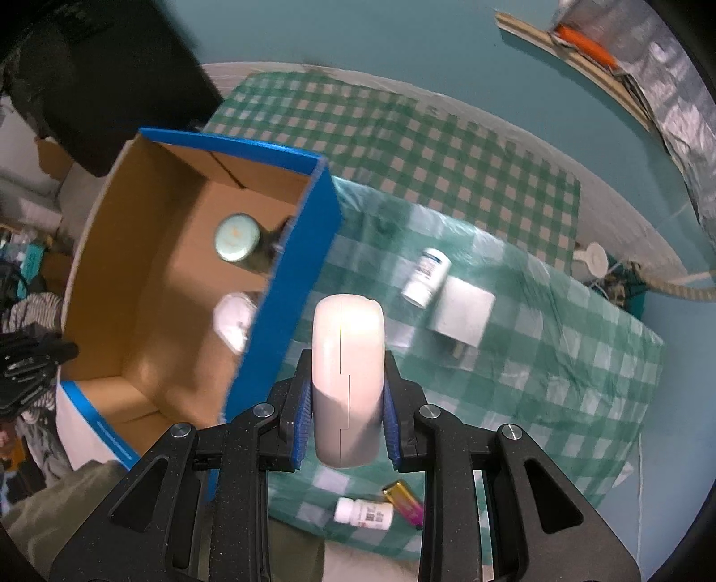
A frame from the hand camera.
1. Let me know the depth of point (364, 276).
approximately 259 mm
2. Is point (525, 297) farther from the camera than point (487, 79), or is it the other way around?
point (487, 79)
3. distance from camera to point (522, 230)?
approximately 572 mm
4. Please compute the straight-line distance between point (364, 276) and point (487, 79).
approximately 609 mm
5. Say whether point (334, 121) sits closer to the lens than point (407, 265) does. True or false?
false
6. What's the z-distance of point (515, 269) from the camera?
approximately 243 mm
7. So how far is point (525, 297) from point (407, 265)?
approximately 130 mm
